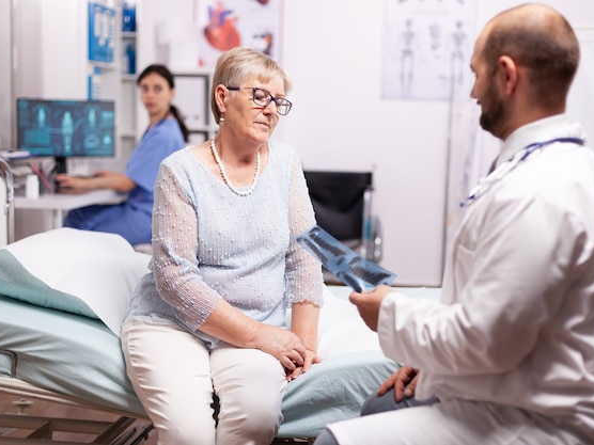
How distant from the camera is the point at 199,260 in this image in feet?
6.69

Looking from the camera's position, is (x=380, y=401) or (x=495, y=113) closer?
(x=495, y=113)

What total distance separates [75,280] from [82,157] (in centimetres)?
243

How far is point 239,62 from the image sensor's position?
82.2 inches

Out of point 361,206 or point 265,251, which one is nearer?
point 265,251

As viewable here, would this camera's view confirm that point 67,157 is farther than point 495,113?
Yes

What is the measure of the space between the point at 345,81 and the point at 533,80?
441cm

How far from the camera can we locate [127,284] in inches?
92.7

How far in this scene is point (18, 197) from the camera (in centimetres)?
393

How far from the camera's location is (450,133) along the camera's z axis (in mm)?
5548

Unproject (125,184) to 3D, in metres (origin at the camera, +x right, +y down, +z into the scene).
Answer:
(-0.83, -0.19, 4.13)

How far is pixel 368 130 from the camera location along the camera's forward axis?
18.6 ft

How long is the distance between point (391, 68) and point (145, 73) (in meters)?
1.88

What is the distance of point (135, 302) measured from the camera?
2.11 m

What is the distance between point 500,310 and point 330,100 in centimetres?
457

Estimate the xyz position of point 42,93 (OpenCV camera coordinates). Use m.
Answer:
(-1.42, -0.72, 4.77)

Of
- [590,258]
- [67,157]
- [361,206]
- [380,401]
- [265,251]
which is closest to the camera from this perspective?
[590,258]

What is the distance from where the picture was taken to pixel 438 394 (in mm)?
1386

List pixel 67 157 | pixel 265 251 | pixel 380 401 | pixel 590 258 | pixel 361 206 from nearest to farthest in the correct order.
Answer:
pixel 590 258 → pixel 380 401 → pixel 265 251 → pixel 67 157 → pixel 361 206

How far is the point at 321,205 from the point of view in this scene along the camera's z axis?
5.31m

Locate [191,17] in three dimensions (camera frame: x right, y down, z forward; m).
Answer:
(-0.71, -1.39, 5.78)

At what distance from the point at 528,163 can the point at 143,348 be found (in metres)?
1.02

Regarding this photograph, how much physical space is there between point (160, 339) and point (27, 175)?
247 centimetres
